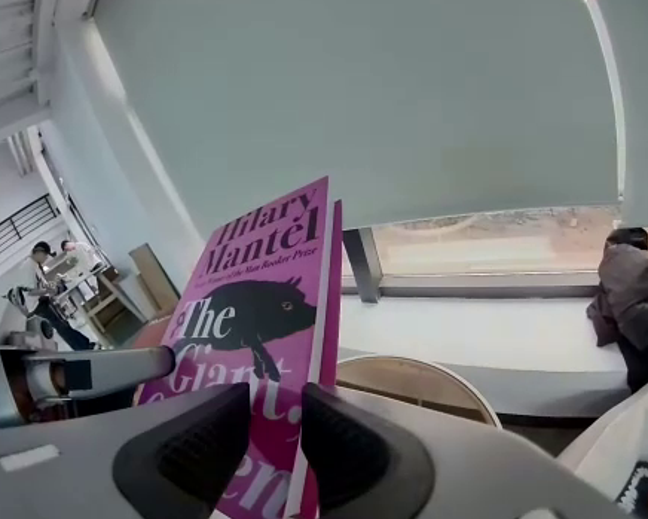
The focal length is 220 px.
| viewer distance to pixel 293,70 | 54.7 cm |
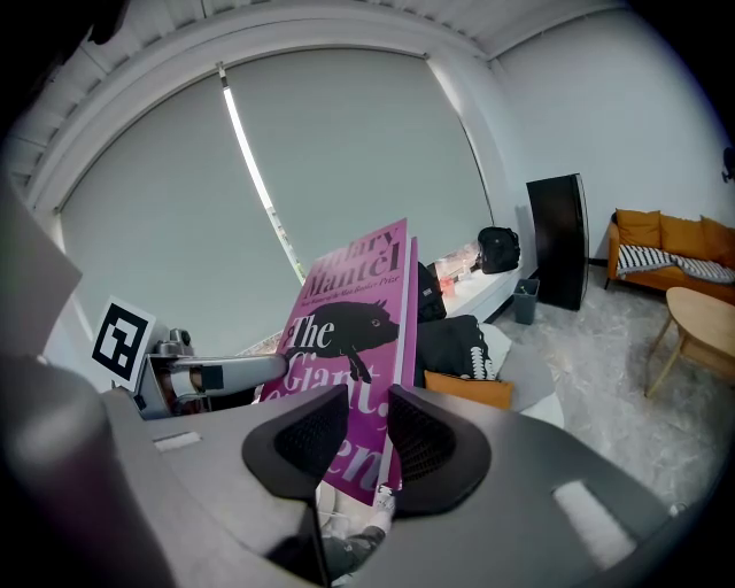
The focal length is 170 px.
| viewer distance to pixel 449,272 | 136.6 cm |
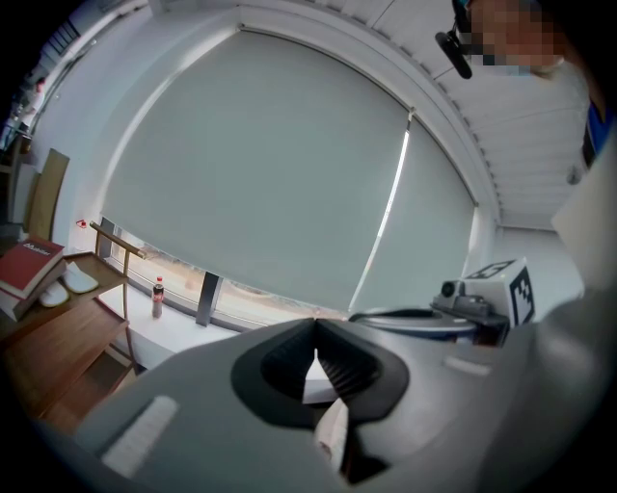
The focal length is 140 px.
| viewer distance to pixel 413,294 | 110.1 cm |
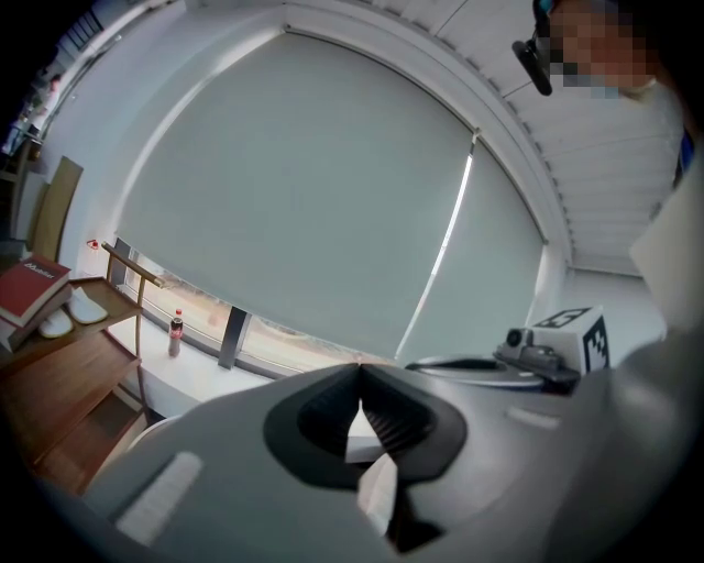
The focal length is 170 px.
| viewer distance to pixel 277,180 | 61.2 cm |
